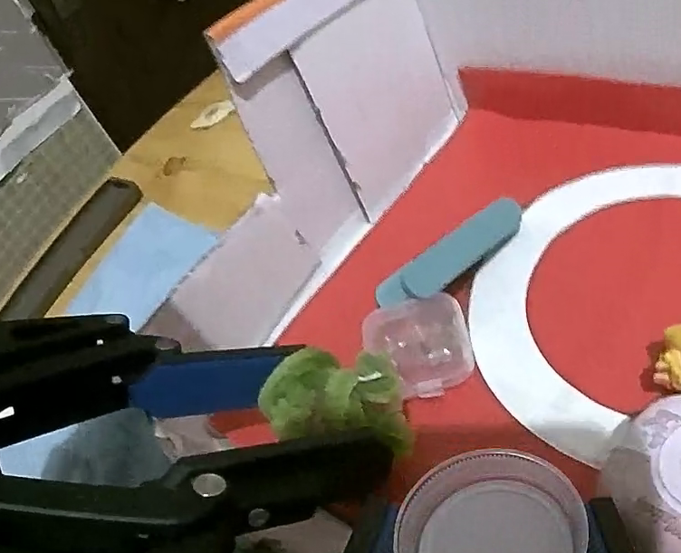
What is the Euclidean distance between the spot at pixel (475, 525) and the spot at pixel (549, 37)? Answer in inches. 8.3 inches
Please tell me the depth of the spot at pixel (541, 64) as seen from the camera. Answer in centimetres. 23.8 centimetres
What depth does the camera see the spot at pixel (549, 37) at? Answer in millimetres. 226 millimetres
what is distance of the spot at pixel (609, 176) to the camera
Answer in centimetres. 21.2 centimetres
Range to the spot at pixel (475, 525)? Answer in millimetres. 111 millimetres
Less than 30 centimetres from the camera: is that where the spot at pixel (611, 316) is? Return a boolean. True
